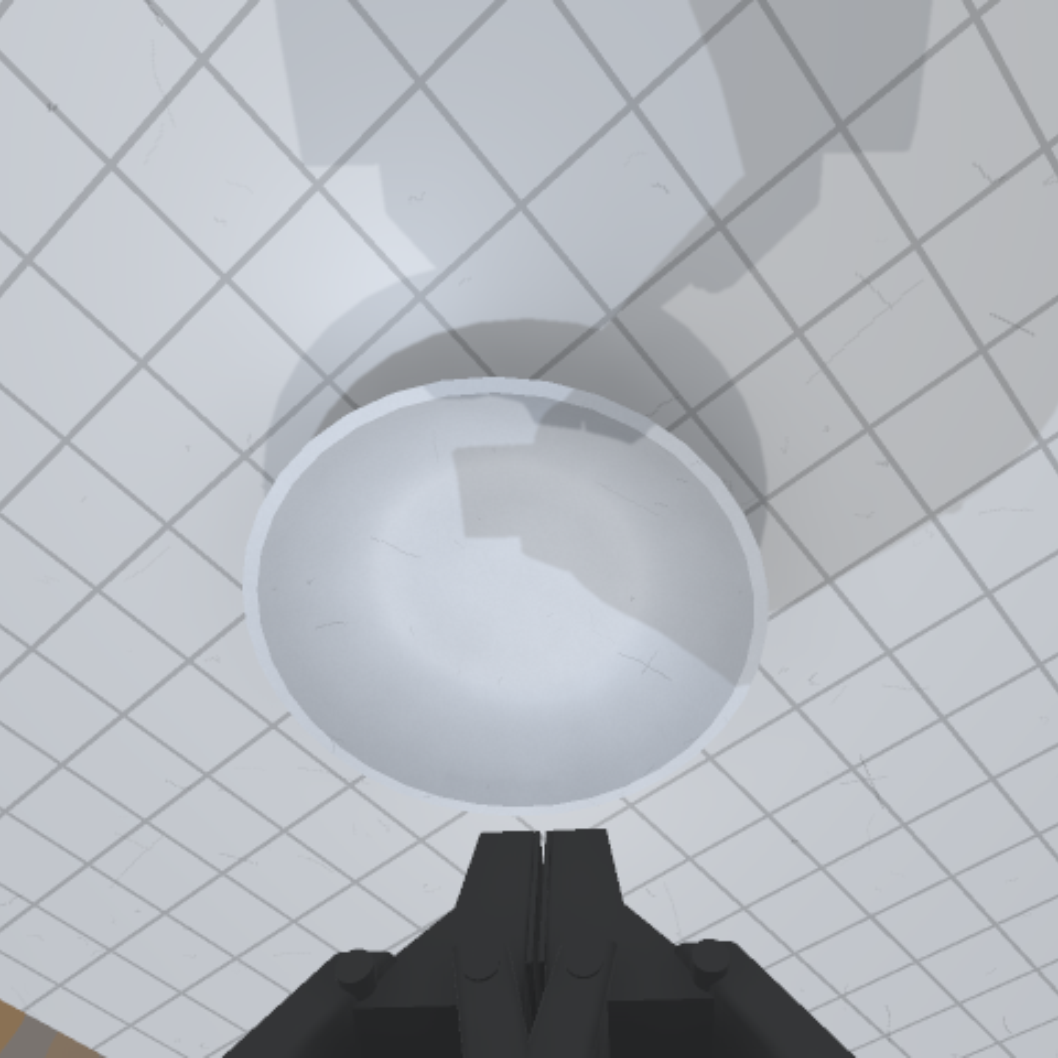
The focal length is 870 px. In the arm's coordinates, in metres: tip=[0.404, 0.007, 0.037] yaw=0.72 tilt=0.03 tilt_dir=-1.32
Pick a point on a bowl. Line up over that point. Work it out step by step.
Bowl: at (505, 596)
Spot straight below the gripper: (565, 600)
Error right in the picture ≈ -0.014 m
Error up in the picture ≈ 0.002 m
Picture right, in the arm's axes = (cos(yaw), sin(yaw)) = (cos(0.72), sin(0.72)) = (0.752, 0.659)
Picture up, in the arm's axes = (-sin(yaw), cos(yaw)) = (-0.659, 0.752)
Move = error right × picture right + error up × picture up = -0.014 × (0.752, 0.659) + 0.002 × (-0.659, 0.752) = (-0.012, -0.008) m
Goal = tip + move = (0.404, 0.007) + (-0.012, -0.008) = (0.392, -0.001) m
Distance to move = √((-0.012)² + (-0.008)²) = 0.014 m
Lined up already (within 0.02 m)? 0.014 < 0.02, so yes
